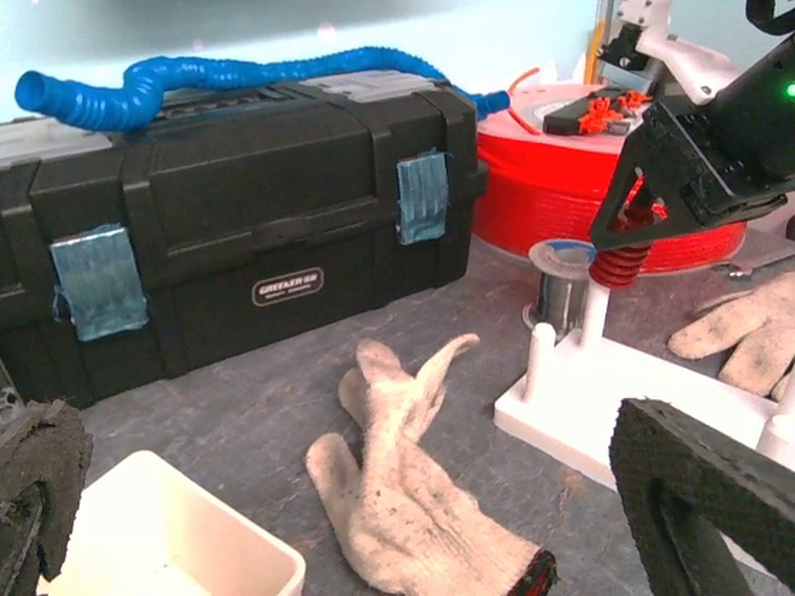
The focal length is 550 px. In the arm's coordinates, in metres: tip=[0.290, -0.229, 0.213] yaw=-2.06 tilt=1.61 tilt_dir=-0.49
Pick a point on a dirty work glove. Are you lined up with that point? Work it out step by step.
Dirty work glove: pixel (415, 535)
Where the gripper would land if it went straight down: below the picture
Gap right in the picture: about 0.015 m
Gap up in the picture: about 0.125 m
Picture right, in the arm's axes = (cos(yaw), sin(yaw)) = (cos(-2.06), sin(-2.06)) = (-0.470, -0.883)
Picture up, in the arm's axes = (-sin(yaw), cos(yaw)) = (0.883, -0.470)
Move = gap right * picture right + gap up * picture up = 0.015 * (-0.470, -0.883) + 0.125 * (0.883, -0.470) = (0.103, -0.072) m
Goal = tip + move = (0.290, -0.229) + (0.103, -0.072) = (0.393, -0.301) m
Distance to move = sqrt(0.103^2 + (-0.072)^2) = 0.126 m
Lined up (within 0.02 m)? 0.126 >= 0.02, so no
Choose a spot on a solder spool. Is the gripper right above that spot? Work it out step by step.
Solder spool: pixel (563, 262)
Where the gripper would land if it went straight down: below the picture
Gap right in the picture: about 0.154 m
Gap up in the picture: about 0.332 m
Picture right, in the arm's axes = (cos(yaw), sin(yaw)) = (cos(-2.06), sin(-2.06)) = (-0.470, -0.883)
Picture up, in the arm's axes = (-sin(yaw), cos(yaw)) = (0.883, -0.470)
Move = gap right * picture right + gap up * picture up = 0.154 * (-0.470, -0.883) + 0.332 * (0.883, -0.470) = (0.221, -0.292) m
Goal = tip + move = (0.290, -0.229) + (0.221, -0.292) = (0.511, -0.521) m
Distance to move = sqrt(0.221^2 + (-0.292)^2) = 0.366 m
Lined up (within 0.02 m)? 0.366 >= 0.02, so no
